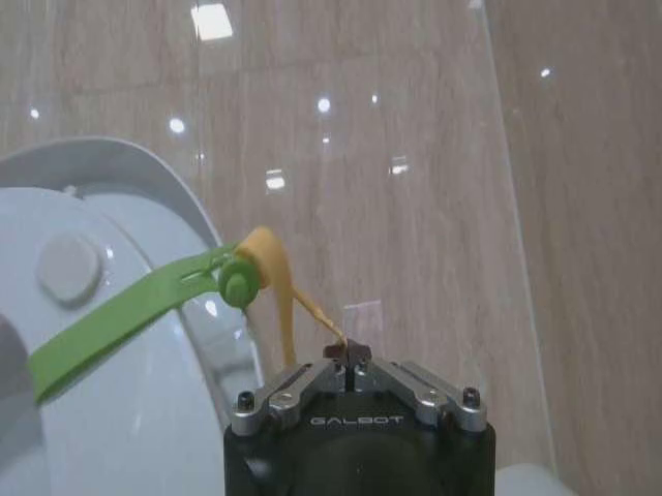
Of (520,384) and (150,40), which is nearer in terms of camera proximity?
(520,384)

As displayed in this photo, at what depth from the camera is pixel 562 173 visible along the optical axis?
41.2 centimetres

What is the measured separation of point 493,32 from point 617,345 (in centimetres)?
41.2

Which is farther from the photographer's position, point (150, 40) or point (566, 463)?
point (150, 40)

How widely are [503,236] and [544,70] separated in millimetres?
174

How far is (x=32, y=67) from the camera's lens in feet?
1.850

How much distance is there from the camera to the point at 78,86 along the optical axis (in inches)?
21.92

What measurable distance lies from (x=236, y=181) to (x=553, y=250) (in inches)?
18.12

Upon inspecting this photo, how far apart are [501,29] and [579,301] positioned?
13.68 inches

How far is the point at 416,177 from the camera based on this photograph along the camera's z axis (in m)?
0.517

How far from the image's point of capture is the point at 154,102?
0.551 meters

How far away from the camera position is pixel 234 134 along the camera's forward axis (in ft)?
1.771

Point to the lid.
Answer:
(72, 196)

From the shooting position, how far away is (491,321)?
469 millimetres

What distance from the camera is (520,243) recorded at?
48.7cm

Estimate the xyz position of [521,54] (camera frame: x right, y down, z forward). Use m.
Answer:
(0.270, -0.221, 0.483)

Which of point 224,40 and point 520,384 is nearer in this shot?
point 520,384

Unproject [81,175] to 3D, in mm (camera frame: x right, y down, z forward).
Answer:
(-223, -53, 285)
